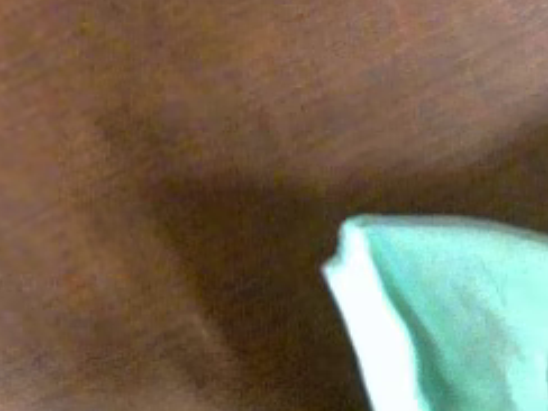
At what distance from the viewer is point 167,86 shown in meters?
0.086

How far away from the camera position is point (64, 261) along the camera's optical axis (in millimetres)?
88

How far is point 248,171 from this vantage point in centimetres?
8.9

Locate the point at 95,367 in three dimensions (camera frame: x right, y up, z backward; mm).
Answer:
(-22, -20, -91)

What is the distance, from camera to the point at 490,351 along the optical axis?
0.073m

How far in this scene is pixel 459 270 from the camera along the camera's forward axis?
0.241ft

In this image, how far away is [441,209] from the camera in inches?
3.60

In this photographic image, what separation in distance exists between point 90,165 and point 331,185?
0.028m

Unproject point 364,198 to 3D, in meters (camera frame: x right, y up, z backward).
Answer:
(0.011, 0.001, -0.090)

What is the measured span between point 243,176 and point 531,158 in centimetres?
3.7

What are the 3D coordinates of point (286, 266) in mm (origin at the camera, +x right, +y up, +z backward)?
(2, -8, -91)

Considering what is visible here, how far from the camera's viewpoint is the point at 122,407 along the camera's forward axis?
9.2 cm

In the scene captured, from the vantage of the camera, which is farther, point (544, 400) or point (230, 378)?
point (230, 378)

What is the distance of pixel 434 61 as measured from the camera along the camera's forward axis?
0.291 ft

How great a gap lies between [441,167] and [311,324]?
0.026 m

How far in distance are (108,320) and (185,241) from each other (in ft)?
0.044

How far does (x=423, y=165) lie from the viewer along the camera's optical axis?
91 millimetres

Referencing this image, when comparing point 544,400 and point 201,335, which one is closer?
point 544,400
